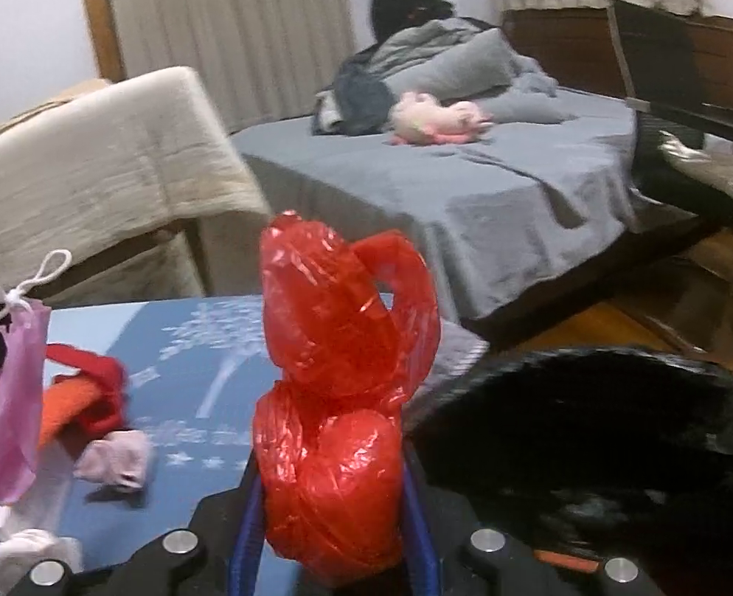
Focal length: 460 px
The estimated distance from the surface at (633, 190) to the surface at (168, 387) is 1.3 m.
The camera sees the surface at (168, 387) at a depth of 0.4 m.
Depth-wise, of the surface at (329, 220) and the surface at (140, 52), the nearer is the surface at (329, 220).
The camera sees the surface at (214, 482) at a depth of 0.3 m.
